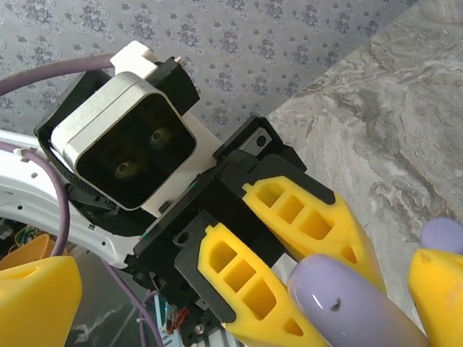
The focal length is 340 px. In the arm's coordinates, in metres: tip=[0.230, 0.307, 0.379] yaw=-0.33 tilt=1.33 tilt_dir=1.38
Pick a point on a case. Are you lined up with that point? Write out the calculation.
Case: pixel (351, 305)
Going straight down, the gripper lands at: (280, 297)
Gap right in the image ≈ 0.026 m
Gap up in the image ≈ -0.013 m
Image right, in the arm's axes = (cos(yaw), sin(yaw)) = (cos(-0.33), sin(-0.33)) = (0.946, -0.324)
Image up, in the arm's axes = (-sin(yaw), cos(yaw)) = (0.324, 0.946)
Move = gap right * image right + gap up * image up = 0.026 * (0.946, -0.324) + (-0.013) * (0.324, 0.946) = (0.020, -0.021) m
Target = tip + move = (0.230, 0.307) + (0.020, -0.021) = (0.250, 0.286) m
Length of the move = sqrt(0.020^2 + (-0.021)^2) = 0.029 m
Lined up (within 0.02 m)? 0.029 >= 0.02, so no
